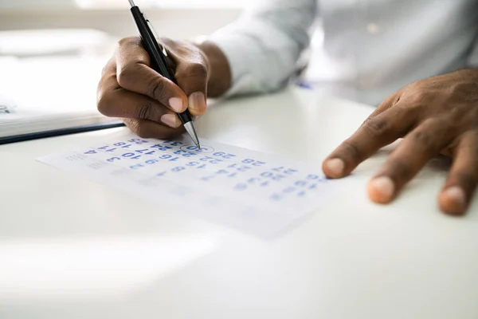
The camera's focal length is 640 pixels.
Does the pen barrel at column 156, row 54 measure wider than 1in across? No
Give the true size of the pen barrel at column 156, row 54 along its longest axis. 4.1in
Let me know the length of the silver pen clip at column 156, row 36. 1.6in
